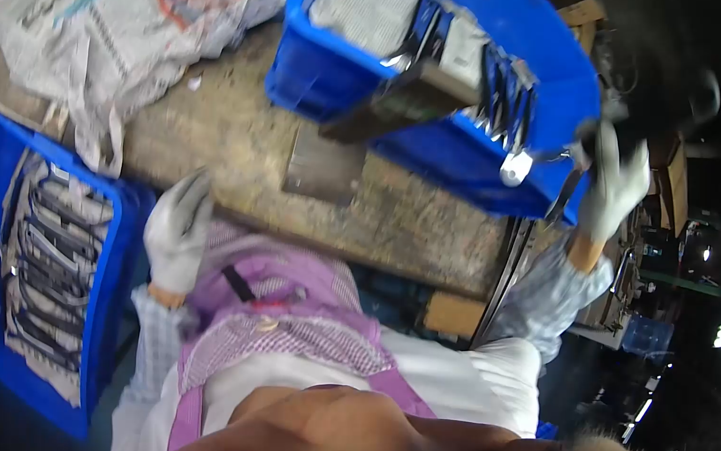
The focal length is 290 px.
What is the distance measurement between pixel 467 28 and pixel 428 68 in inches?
16.72

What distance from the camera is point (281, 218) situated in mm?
390

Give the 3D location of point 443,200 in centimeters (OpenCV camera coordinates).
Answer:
(14.5, -4.2, 50.0)

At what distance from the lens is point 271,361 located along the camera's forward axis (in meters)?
0.264

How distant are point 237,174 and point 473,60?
1.382 feet

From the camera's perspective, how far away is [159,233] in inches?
9.86

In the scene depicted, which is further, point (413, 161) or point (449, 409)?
point (413, 161)

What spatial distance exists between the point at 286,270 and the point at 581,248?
1.448 ft

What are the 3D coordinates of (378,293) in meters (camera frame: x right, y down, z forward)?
(0.085, 0.312, 1.328)

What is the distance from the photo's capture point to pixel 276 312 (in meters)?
0.316

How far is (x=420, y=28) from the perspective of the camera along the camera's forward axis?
0.360 m

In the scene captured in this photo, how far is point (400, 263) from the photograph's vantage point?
477mm

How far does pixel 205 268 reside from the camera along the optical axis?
0.483 m

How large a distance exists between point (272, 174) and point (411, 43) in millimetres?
271

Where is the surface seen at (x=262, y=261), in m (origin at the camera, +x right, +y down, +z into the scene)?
(-0.168, 0.064, 0.486)

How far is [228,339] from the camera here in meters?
0.249

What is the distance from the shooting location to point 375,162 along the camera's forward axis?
0.438 m

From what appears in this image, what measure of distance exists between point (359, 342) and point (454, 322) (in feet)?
2.336

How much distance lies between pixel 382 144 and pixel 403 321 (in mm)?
1071
